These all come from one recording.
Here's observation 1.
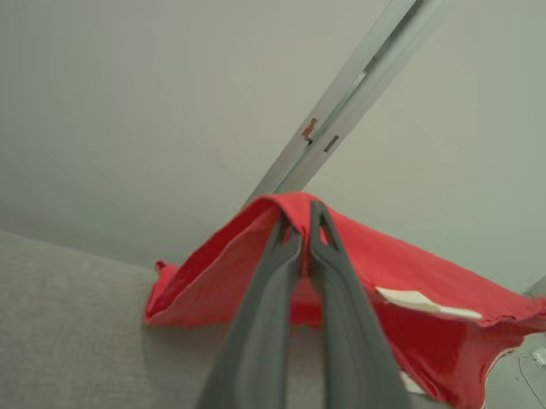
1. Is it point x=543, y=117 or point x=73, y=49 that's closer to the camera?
Should be point x=73, y=49.
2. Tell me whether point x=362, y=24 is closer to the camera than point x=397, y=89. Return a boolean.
true
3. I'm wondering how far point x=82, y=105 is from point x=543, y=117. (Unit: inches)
Straight line: 31.1 in.
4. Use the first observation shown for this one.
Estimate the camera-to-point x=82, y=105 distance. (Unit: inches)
Maybe 15.1 in.
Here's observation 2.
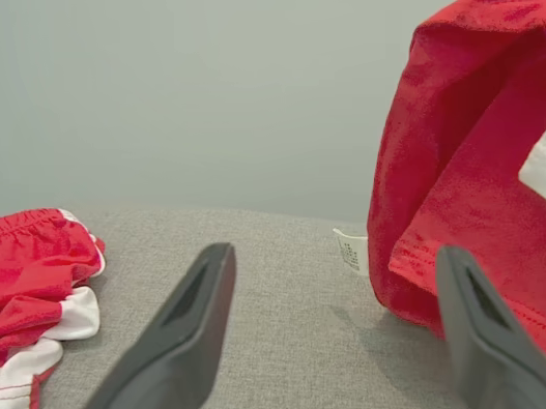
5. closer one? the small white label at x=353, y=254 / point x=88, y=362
point x=88, y=362
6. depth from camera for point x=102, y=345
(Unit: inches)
11.7 in.
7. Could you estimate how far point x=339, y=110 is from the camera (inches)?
Around 28.6 in.
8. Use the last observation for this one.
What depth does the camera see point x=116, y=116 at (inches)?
It's 30.3 in away.
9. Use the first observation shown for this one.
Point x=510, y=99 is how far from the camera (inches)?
17.8 in, roughly.
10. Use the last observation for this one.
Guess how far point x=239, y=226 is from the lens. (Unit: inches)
The depth is 17.5 in.
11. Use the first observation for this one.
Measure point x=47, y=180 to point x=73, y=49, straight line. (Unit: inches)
Around 8.0 in.
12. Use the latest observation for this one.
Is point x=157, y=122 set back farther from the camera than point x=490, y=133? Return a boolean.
true
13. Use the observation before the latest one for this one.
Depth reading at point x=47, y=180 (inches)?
Point x=47, y=180 sits about 17.1 in away.
